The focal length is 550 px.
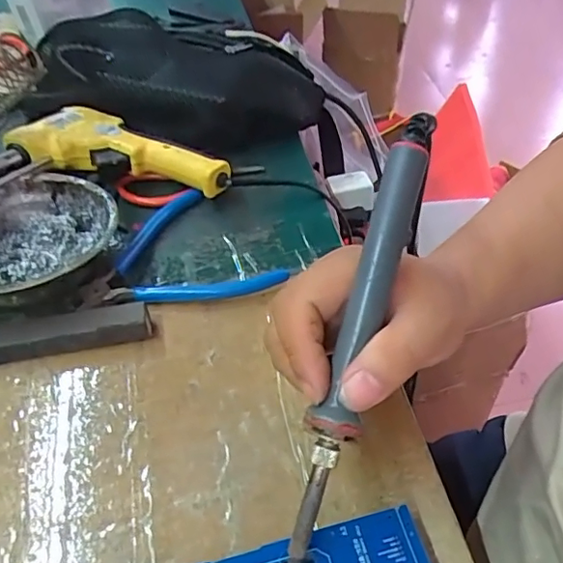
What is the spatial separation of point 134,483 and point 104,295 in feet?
0.44

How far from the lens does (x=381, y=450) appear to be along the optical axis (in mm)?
296

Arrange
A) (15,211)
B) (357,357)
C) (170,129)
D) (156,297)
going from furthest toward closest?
(170,129) > (15,211) > (156,297) > (357,357)

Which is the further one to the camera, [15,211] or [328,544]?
[15,211]

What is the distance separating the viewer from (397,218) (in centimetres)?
24.5

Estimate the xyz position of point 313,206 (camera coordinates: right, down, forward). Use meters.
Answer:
(0.028, -0.060, 0.459)

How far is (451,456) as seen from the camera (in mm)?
417

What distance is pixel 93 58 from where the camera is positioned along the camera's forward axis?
614 mm

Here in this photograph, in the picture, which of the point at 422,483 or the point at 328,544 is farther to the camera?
the point at 422,483

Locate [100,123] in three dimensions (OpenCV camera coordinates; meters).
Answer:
(-0.142, -0.125, 0.485)

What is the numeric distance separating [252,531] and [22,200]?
30.1 centimetres

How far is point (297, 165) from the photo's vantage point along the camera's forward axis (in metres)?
0.49

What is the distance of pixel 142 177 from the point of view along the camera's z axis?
1.548 feet

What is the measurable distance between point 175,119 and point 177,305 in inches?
7.46

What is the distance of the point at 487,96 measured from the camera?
245.1 cm

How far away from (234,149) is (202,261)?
130 mm

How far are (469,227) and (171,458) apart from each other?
0.23 meters

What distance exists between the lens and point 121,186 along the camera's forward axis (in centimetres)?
47.2

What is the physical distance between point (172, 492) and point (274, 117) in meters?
0.33

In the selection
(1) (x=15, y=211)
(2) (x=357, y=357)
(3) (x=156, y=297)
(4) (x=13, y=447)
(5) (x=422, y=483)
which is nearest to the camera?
(2) (x=357, y=357)

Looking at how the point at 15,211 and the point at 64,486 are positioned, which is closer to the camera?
the point at 64,486

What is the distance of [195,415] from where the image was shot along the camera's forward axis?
0.32 m

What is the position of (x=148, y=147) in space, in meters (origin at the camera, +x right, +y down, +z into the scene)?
(-0.101, -0.102, 0.460)
